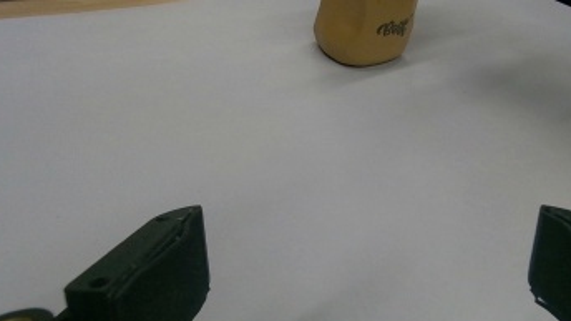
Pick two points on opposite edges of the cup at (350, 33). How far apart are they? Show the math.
Physical size ~ 8.2 cm
Edge pixels: (314, 33), (410, 33)
Apparent size = 410 - 314 = 96 px
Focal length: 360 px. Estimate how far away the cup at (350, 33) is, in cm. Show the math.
Depth = focal length * physical size / apparent size = 360 * 8.2 / 96 = 30.7 cm
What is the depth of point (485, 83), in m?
0.32
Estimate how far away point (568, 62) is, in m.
0.38
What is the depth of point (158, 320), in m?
0.07
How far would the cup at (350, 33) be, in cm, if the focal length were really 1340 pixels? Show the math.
Depth = focal length * physical size / apparent size = 1340 * 8.2 / 96 = 114.5 cm
